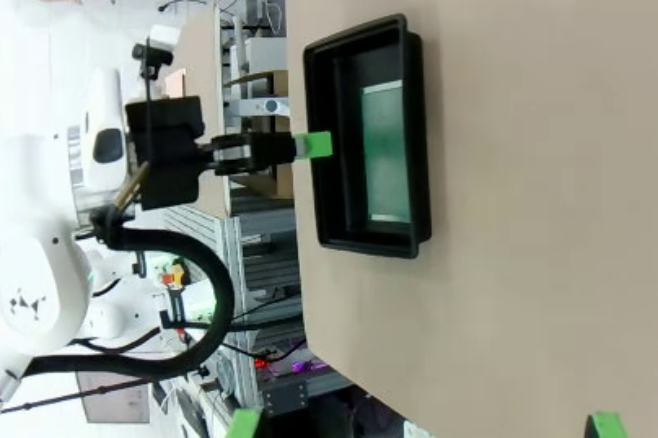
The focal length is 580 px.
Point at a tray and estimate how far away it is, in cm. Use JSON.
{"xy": [362, 74], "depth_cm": 50.5}
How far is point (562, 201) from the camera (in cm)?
34.9
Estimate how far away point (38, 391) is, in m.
2.282
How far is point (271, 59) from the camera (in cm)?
203.4
